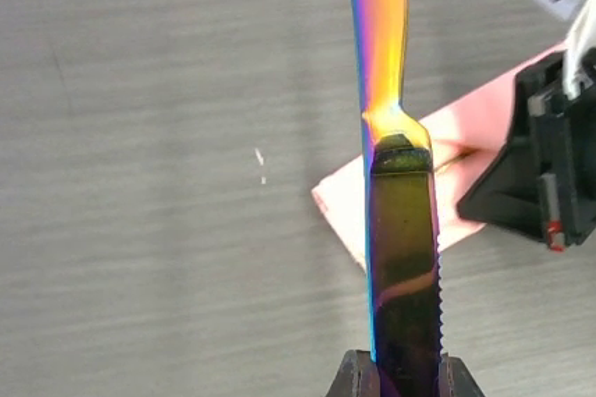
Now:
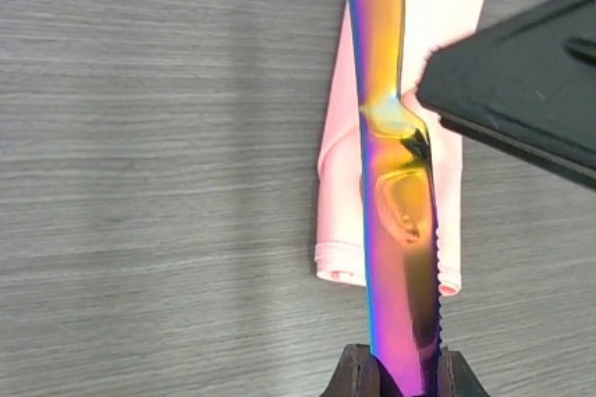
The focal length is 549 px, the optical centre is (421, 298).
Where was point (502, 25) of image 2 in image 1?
moved
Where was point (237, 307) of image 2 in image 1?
[498, 312]
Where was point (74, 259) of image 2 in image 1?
hidden
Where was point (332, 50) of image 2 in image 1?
hidden
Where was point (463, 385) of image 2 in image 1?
on the gripper
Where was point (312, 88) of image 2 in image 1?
hidden
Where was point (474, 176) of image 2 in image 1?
out of view
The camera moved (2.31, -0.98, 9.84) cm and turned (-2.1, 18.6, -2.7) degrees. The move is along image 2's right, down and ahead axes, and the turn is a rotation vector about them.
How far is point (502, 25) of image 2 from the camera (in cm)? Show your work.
In image 1: it moved, so can't triangulate
Depth by eye ≈ 12.6 cm
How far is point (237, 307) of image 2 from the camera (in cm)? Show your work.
In image 1: (498, 312)
Lens distortion: small
Corrected for the turn = (498, 312) rotated by (2.1, -18.6, 2.7) degrees = (318, 291)
Shift in x = 318 − 237 = 81 px
Pixels from centre = 318 − 421 = -103 px
Depth = (focal length × move right − pixels from centre × move ahead) / shift = (549 × 2.31 − (-103) × 9.84) / 81 = (1268.19 − (-1013.52)) / 81 = 2281.71 / 81 = 28.2 cm
